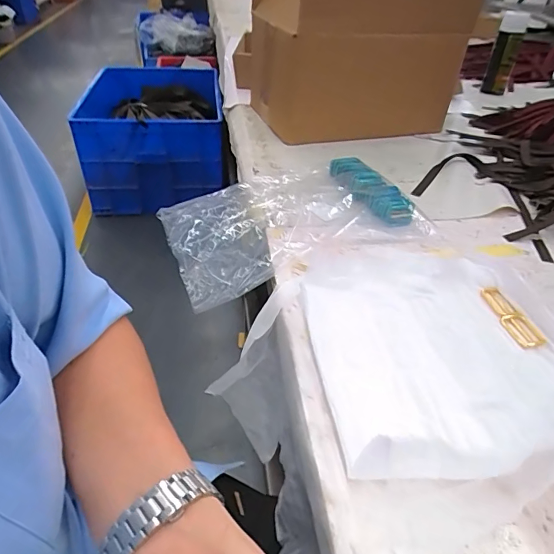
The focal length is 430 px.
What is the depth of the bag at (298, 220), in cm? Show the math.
Edge pixels: (184, 285), (416, 207)
Real span ≈ 35.7 cm
Span in the image = √((416 - 184)² + (285 - 207)²) = 245 px
Distance = focal length × real span / span in the image = 430 × 35.7 / 245 = 62.7 cm
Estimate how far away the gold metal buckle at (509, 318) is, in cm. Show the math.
Edge pixels: (484, 287), (538, 347)
Real span ≈ 9.1 cm
Span in the image = √((538 - 484)² + (347 - 287)²) = 81 px
Distance = focal length × real span / span in the image = 430 × 9.1 / 81 = 48.3 cm
